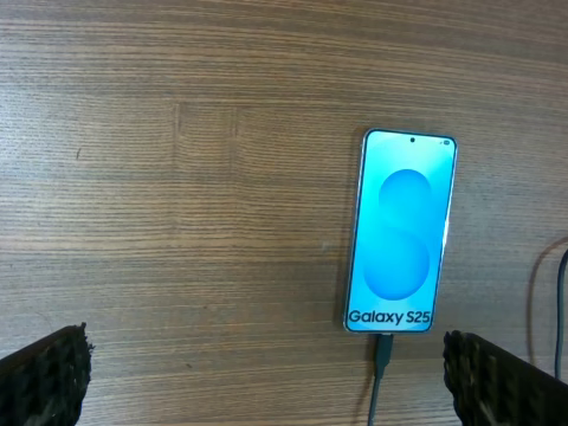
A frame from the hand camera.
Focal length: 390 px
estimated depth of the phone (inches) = 10.8
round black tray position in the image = Not in this picture.
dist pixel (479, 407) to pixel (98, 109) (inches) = 9.4
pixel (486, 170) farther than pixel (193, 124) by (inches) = 1.9
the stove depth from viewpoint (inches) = Not in frame.
